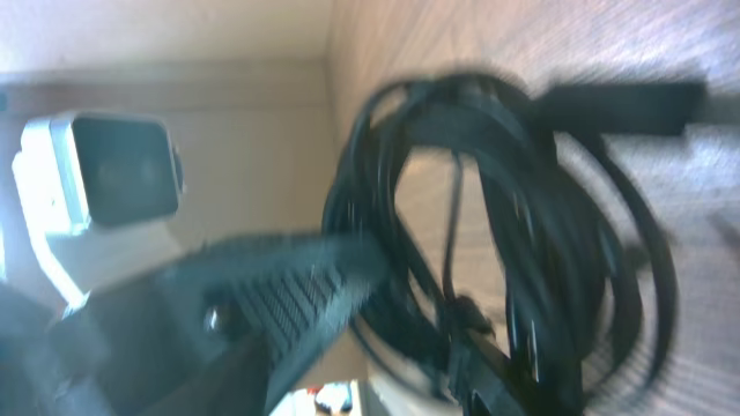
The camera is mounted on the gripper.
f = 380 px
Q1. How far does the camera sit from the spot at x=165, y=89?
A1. 845 mm

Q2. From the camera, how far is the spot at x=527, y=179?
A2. 100 mm

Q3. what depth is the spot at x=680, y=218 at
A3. 150 mm

